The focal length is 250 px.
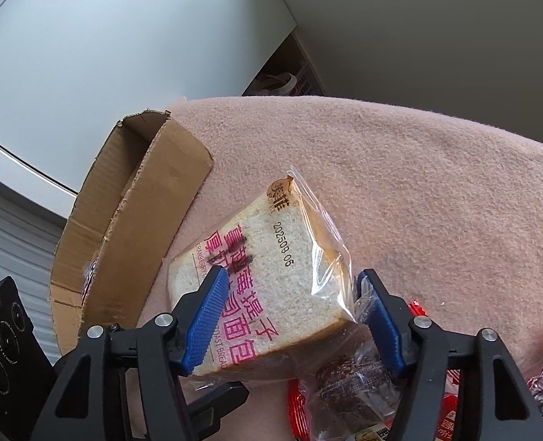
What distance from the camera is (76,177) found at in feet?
0.96

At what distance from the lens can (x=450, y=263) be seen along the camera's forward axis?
0.332 ft

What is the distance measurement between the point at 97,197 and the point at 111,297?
0.567 ft

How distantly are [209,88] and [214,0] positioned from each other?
7.74 inches

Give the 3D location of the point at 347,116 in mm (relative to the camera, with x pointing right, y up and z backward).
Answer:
(55, 76, -165)

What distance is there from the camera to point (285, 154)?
0.590 feet

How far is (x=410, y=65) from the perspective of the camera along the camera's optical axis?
1.503ft

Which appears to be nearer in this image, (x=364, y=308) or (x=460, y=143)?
(x=364, y=308)

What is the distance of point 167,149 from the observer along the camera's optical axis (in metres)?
0.18

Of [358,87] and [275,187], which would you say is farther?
[358,87]

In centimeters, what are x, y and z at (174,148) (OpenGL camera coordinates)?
(-7.8, 5.6, -18.1)

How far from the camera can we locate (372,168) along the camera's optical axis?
0.466 feet

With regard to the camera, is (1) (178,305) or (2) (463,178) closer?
(1) (178,305)

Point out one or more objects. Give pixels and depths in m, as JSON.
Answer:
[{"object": "pink cloth", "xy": [429, 178], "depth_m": 0.121}, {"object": "cardboard box", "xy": [127, 235], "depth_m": 0.168}]

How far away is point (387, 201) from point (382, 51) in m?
0.57

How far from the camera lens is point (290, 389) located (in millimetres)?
113

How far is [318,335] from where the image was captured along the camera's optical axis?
92 mm

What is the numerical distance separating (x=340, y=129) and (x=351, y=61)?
0.56m
